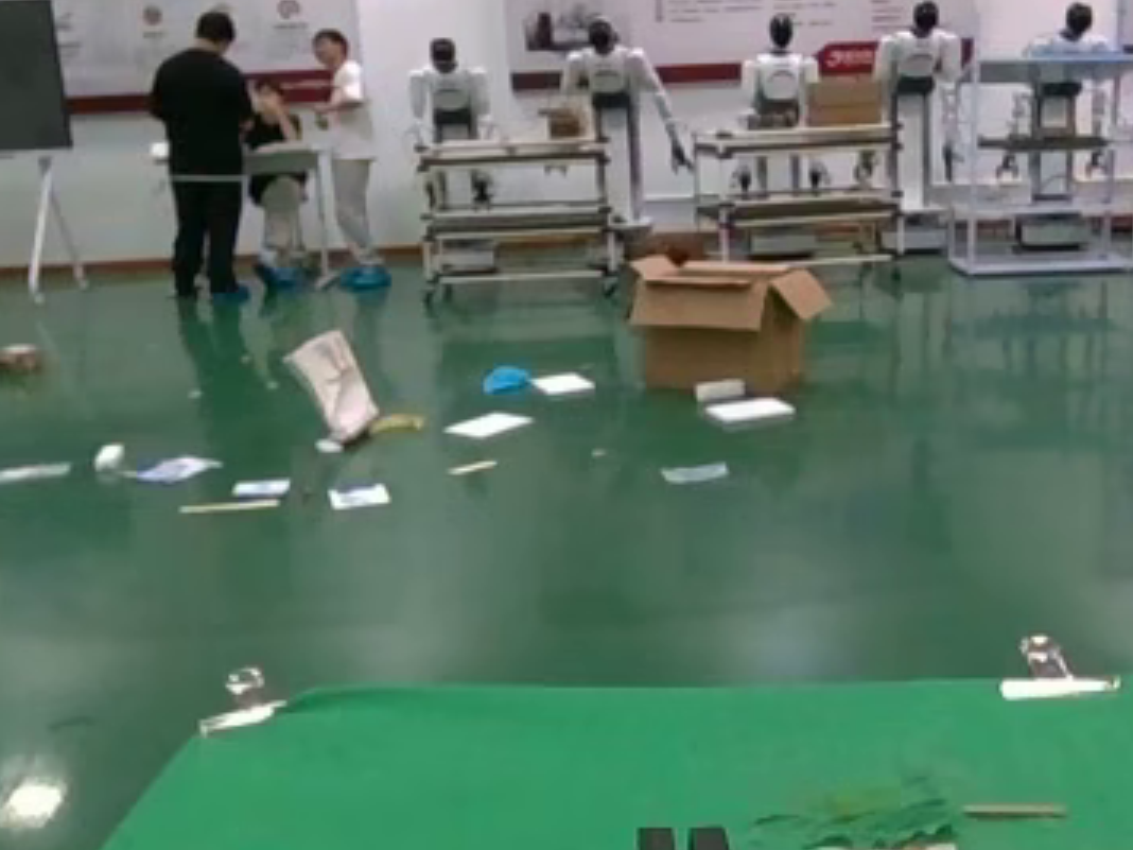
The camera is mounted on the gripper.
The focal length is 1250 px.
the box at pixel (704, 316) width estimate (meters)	0.392
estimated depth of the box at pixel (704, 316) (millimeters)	4153
